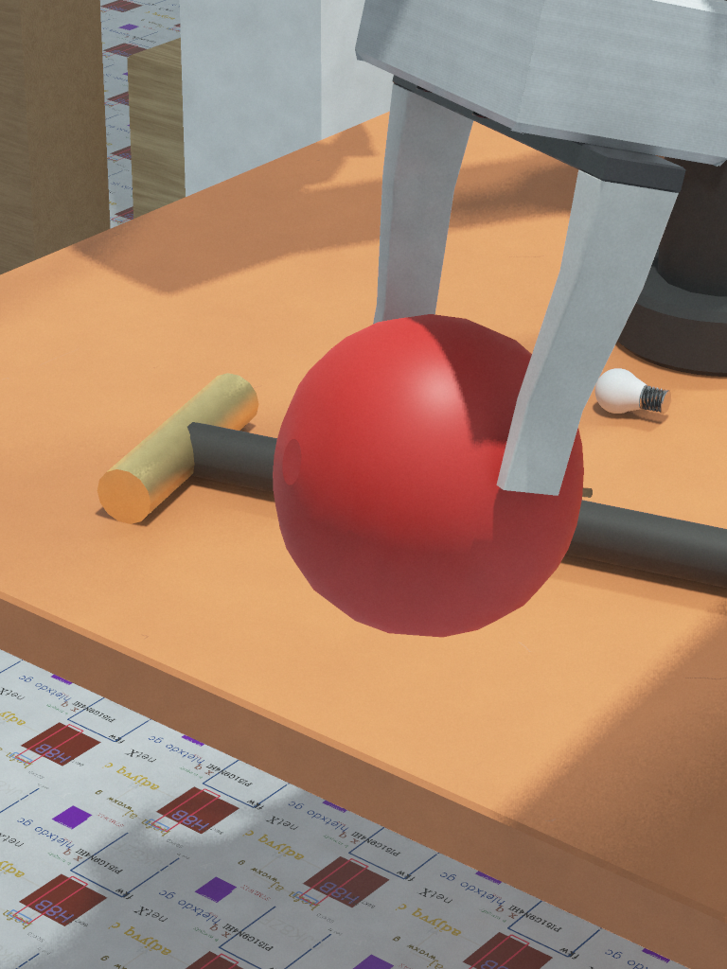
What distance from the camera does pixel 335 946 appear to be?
2.15 m

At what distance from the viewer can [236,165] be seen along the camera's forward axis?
2658mm

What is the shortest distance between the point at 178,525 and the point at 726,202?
0.33 meters

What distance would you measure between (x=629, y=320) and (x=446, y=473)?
70.2cm

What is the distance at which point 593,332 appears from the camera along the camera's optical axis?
60.9cm

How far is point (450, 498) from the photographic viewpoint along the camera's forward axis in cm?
62.7

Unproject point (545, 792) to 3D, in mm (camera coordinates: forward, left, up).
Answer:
(976, -68, -116)

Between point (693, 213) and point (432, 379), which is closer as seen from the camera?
point (432, 379)

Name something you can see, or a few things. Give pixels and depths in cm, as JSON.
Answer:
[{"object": "bulb", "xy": [629, 394], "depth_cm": 125.0}]

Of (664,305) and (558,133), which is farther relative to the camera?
(664,305)

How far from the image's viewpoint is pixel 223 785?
2.35 metres

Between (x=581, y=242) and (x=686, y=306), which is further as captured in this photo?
(x=686, y=306)

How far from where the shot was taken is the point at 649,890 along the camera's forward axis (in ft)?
3.04

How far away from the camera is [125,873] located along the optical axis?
2234 mm

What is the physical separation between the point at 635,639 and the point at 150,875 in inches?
48.18

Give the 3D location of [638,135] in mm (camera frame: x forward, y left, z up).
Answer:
(603, -64, 81)

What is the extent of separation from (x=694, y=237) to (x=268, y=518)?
0.915 feet

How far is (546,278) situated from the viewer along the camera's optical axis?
141.2cm
